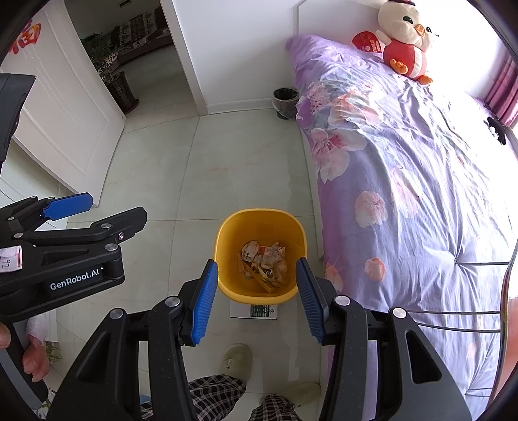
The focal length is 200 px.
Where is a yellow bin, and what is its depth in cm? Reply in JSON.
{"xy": [227, 227], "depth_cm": 49.6}
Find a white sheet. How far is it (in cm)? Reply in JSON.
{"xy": [410, 189], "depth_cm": 35.6}
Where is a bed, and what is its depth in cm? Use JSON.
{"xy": [405, 162], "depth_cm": 39.0}
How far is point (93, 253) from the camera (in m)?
0.067
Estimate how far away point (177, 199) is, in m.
0.969
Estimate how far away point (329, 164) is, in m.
0.462
